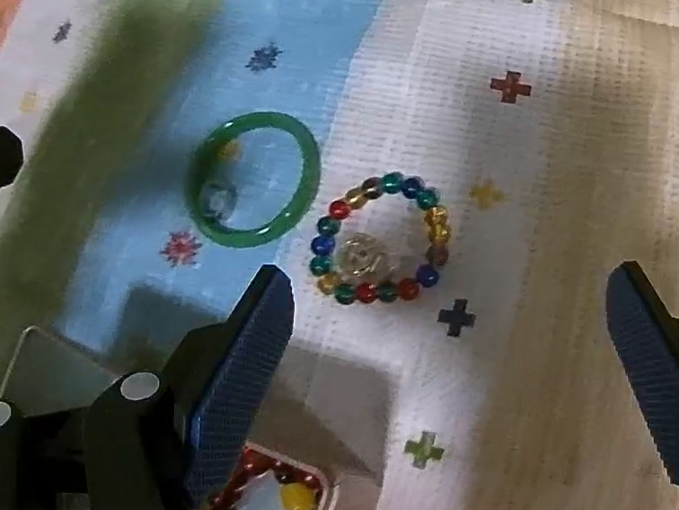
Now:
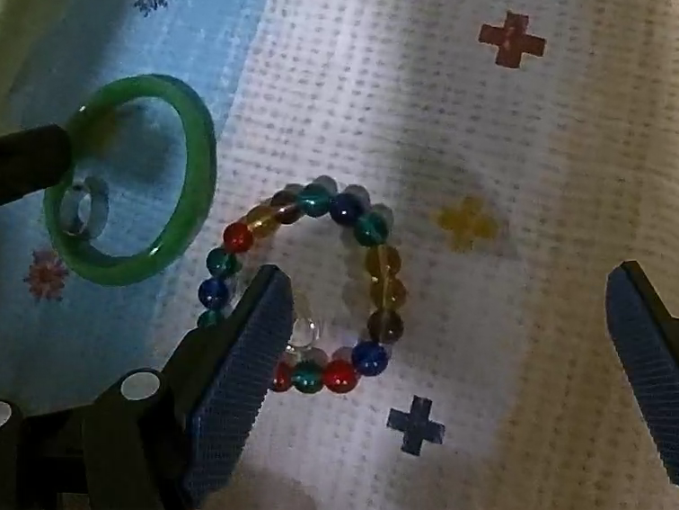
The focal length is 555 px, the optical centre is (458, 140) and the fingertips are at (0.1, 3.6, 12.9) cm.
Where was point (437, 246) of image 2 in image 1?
[469, 208]
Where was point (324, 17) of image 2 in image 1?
[391, 75]
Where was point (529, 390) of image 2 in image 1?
[529, 288]
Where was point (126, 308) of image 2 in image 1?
[252, 263]
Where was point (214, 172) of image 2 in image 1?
[319, 172]
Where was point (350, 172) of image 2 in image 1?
[413, 168]
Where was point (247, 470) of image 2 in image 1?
[340, 362]
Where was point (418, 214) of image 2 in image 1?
[456, 191]
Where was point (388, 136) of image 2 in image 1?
[436, 146]
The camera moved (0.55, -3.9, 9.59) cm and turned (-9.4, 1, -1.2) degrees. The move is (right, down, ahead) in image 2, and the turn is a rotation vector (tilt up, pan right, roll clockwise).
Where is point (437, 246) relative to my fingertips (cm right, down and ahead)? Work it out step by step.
Match in image 1: (469, 208)
Lens distortion: small
Without the rotation = (469, 208) rotated by (9.4, -1, 1.2) degrees = (459, 117)
Disparity in y = 117 − 246 = -129 px
Pixels from centre = 117 − 140 = -23 px
Depth = (focal length × move down − pixels from centre × move ahead) ÷ disparity = (555 × (-3.9) − (-23) × 9.59) ÷ (-129) = (-2164.5 − (-220.57)) ÷ (-129) = -1943.93 ÷ (-129) = 15.1 cm
Right of the camera = (x − centre x) × depth ÷ focal length = (437 − 458) × 15.1 ÷ 555 = -0.6 cm
Down from the camera = (y − centre y) × depth ÷ focal length = (246 − 140) × 15.1 ÷ 555 = 2.9 cm
From the fingertips = (right, down, depth) − fingertips = (-0.6, 2.9, 15.1) − (0.1, 3.6, 12.9) = (-0.7, -0.7, 2.2) cm
If I closed now, would that point be between the fingertips? no
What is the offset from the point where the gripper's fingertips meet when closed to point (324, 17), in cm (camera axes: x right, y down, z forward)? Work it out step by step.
Match in image 1: (391, 75)
Lens distortion: small
Without the rotation = (391, 75) rotated by (9.4, -1, 1.2) degrees = (381, -22)
Disparity in x = 381 − 324 = 57 px
Pixels from centre = 381 − 458 = -77 px
Depth = (focal length × move right − pixels from centre × move ahead) ÷ disparity = (555 × 0.55 − (-77) × 9.59) ÷ 57 = (305.25 − (-738.43)) ÷ 57 = 1043.68 ÷ 57 = 18.3 cm
Right of the camera ≈ -4.6 cm
Down from the camera ≈ -4.2 cm
From the fingertips = (right, down, depth) − fingertips = (-4.6, -4.2, 18.3) − (0.1, 3.6, 12.9) = (-4.7, -7.8, 5.4) cm
If I closed now, would that point be between the fingertips? no
